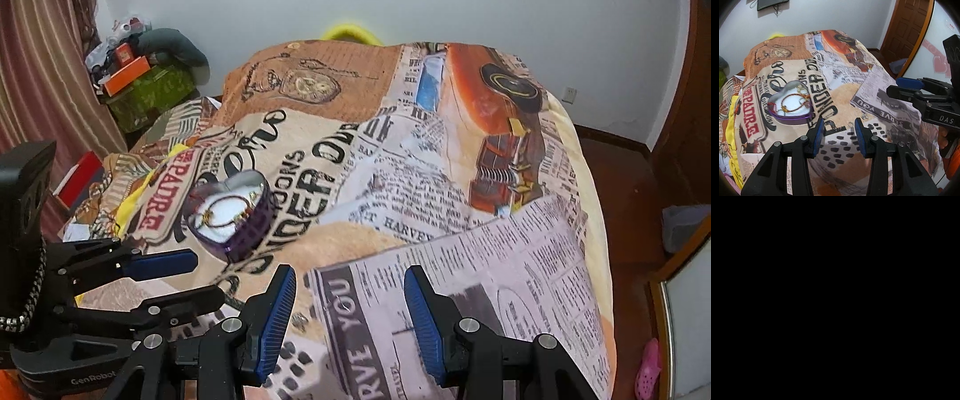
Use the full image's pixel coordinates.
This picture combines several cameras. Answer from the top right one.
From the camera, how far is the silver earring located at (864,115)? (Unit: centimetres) 17.7
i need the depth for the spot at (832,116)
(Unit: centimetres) 16.5
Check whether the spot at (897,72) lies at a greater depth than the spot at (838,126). Yes
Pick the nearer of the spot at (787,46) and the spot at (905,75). spot at (787,46)
